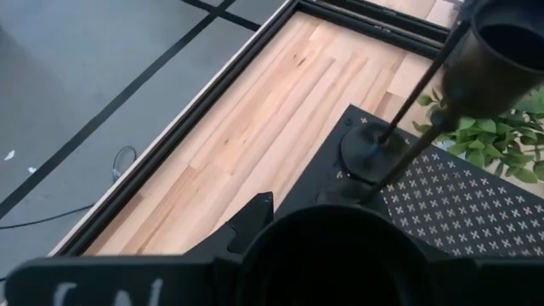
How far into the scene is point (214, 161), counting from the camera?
~42.8 cm.

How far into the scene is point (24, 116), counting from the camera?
~154.2 cm.

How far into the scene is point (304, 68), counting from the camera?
~50.7 cm.

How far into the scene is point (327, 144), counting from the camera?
~28.1 cm.

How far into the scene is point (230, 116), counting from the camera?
~46.3 cm.

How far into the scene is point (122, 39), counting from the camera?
~177.2 cm.

